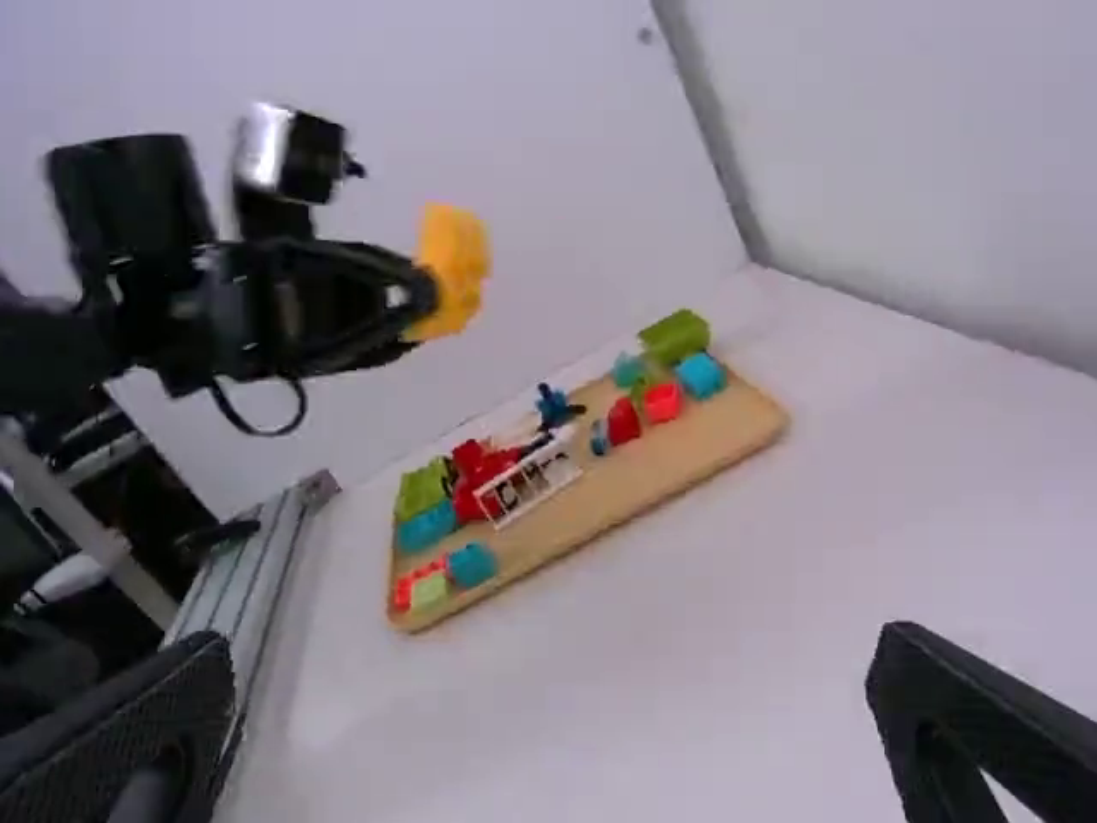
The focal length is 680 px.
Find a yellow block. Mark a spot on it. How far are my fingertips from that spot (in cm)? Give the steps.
Where the fingertips would meet: pixel (555, 665), depth: about 9.5 cm
Yellow block: pixel (455, 256), depth: about 31.5 cm
Forward = object depth - fingertip depth = 31.5 - 9.5 = 22.0 cm
Right of the fingertips: about -4.5 cm
Down from the fingertips: about -11.1 cm
Total distance = sqrt(forward^2 + right^2 + down^2) = sqrt(22.0^2 + (-4.5)^2 + (-11.1)^2) = 25.0 cm
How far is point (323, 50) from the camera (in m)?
0.717
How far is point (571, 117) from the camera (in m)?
0.793
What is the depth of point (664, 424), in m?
0.644
